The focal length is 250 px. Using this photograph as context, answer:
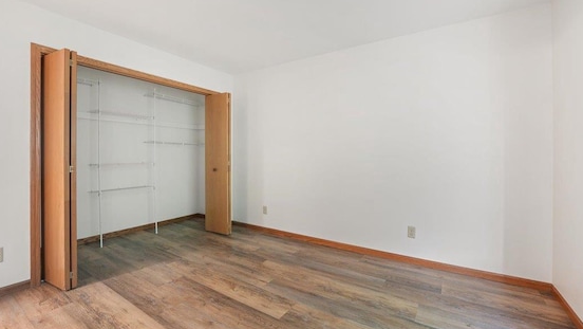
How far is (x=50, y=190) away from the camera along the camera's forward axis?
2363 millimetres

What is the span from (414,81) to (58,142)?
3439 mm

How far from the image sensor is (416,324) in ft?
5.51

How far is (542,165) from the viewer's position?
6.75 feet

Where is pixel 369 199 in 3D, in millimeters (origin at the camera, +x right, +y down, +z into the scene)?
(951, 422, 2950)

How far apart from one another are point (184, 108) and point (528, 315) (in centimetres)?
525

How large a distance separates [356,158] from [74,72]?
2.89 m

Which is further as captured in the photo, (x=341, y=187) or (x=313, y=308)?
(x=341, y=187)

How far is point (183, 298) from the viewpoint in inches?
82.0

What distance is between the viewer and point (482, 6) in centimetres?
213

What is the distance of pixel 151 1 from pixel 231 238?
287 cm

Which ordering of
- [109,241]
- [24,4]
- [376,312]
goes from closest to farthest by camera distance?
[376,312], [24,4], [109,241]

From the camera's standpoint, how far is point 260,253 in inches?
120

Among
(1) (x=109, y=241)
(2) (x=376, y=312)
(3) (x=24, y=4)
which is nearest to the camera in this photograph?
(2) (x=376, y=312)

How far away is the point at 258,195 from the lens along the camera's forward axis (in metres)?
4.02

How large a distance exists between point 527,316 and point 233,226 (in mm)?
3708

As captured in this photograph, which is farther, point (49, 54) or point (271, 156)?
point (271, 156)

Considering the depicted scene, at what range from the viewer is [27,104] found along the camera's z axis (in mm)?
2350

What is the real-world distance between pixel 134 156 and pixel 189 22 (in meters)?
2.43

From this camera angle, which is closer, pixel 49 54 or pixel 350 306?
pixel 350 306

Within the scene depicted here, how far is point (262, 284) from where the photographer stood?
2.29 metres

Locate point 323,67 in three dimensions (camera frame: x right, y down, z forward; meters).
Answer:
(0.44, -1.29, 3.30)

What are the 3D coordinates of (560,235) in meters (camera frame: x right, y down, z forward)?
(2.19, 0.57, 1.88)
